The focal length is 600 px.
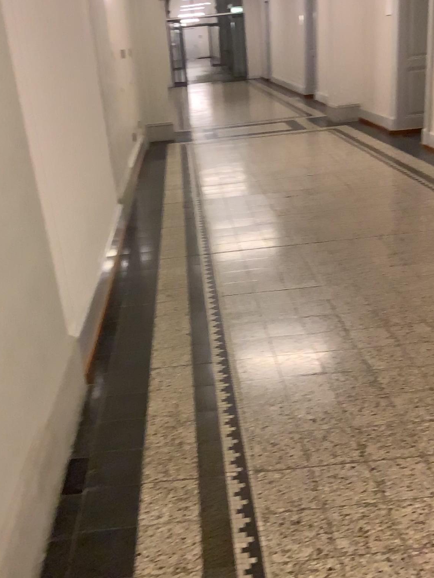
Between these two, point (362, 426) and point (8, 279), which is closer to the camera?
point (8, 279)

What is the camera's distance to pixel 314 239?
439 cm

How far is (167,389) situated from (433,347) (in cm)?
126

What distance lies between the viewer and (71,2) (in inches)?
136

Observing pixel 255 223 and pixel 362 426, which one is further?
pixel 255 223

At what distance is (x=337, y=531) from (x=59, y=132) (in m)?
2.19

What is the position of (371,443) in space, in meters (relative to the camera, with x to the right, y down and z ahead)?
(0.57, 0.57, 2.26)

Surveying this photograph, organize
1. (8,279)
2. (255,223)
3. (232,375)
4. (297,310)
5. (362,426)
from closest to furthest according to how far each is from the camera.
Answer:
(8,279)
(362,426)
(232,375)
(297,310)
(255,223)

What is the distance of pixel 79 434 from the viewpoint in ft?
7.88

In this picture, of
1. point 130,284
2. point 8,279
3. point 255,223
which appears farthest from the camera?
point 255,223

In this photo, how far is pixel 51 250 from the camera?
2439 mm

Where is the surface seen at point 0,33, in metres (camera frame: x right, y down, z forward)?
(-0.70, -0.83, 1.92)

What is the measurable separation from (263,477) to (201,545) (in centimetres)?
36

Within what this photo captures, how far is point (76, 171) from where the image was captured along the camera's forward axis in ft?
10.8

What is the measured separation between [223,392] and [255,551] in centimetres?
89

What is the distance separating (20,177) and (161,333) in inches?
53.4

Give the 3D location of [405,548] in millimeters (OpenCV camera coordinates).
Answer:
(551, 758, 1804)

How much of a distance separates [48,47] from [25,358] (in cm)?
156

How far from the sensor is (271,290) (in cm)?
364

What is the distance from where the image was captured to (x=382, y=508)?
1955 mm

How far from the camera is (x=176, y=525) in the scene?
196cm

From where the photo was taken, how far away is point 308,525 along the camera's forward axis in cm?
191

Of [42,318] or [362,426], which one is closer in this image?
[42,318]
